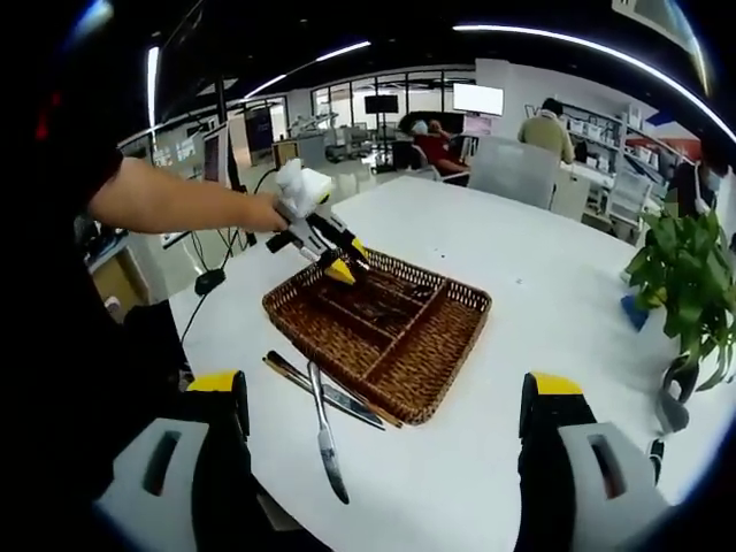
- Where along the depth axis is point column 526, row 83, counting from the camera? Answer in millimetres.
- 3280 mm.
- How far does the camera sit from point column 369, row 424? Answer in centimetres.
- 28.3 cm.
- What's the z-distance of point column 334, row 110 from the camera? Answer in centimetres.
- 585.6 cm.
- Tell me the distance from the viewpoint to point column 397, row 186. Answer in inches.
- 43.2 in.
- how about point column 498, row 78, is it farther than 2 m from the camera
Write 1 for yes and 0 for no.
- 1
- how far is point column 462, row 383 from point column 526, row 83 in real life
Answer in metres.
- 5.759 m.
